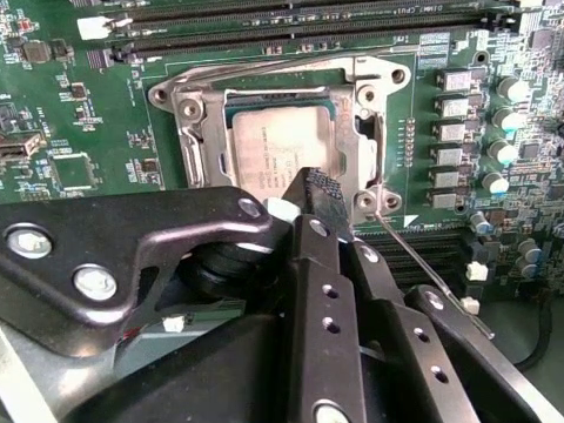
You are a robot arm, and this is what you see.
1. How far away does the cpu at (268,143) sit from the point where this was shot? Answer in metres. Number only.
0.188
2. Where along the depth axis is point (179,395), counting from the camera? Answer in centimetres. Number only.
6.4
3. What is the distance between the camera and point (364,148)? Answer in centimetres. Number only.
18.2
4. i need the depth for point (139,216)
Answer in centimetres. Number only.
9.1
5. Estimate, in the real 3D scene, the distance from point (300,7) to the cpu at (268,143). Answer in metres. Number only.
0.051
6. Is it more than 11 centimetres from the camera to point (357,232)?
yep
